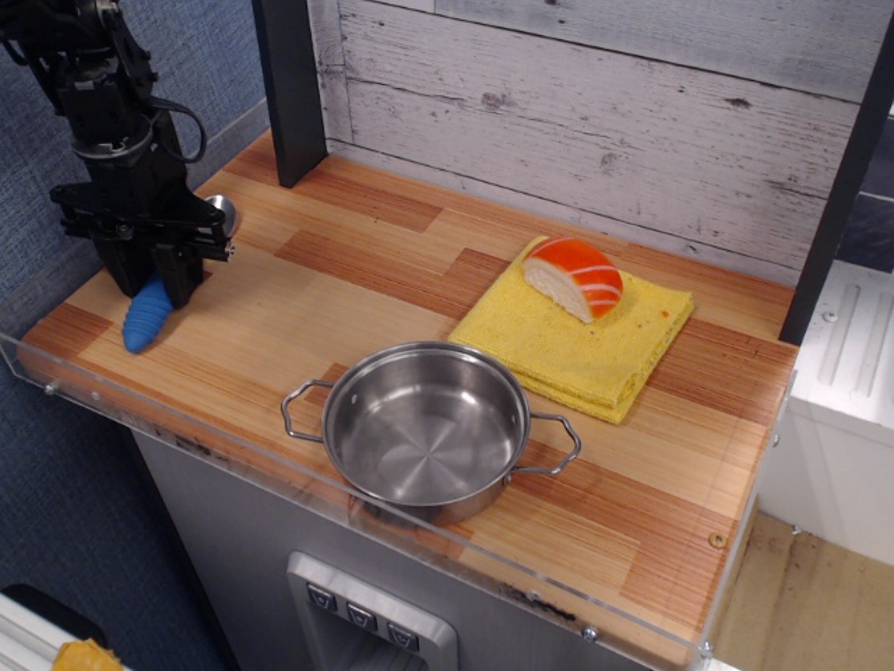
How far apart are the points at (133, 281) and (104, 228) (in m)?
0.04
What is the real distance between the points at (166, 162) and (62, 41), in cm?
9.7
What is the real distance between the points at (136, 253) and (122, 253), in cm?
1.4
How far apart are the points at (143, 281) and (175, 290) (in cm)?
3.5
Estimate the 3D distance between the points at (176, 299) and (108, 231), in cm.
5.3
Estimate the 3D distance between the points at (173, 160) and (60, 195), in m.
0.07
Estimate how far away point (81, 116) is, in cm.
40.9
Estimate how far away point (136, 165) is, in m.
0.43
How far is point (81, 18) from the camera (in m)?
0.35
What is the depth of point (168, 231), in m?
0.46
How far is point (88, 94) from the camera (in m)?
0.40
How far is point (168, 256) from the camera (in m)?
0.46
